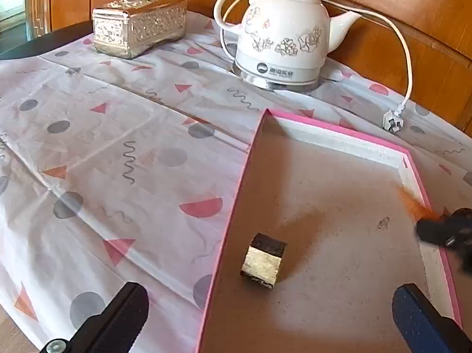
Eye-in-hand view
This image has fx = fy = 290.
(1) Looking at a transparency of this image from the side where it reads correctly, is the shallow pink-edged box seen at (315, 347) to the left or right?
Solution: right
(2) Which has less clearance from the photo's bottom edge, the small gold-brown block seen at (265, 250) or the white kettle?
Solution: the small gold-brown block
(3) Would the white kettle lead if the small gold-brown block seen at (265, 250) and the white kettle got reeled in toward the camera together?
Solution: no
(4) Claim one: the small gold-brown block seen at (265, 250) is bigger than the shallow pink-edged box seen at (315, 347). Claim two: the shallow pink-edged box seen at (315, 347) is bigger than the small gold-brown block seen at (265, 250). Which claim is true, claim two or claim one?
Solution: claim two
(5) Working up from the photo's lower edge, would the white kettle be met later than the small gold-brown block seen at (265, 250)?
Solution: yes
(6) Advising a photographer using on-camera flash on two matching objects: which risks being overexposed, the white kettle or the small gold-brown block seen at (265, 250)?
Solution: the small gold-brown block
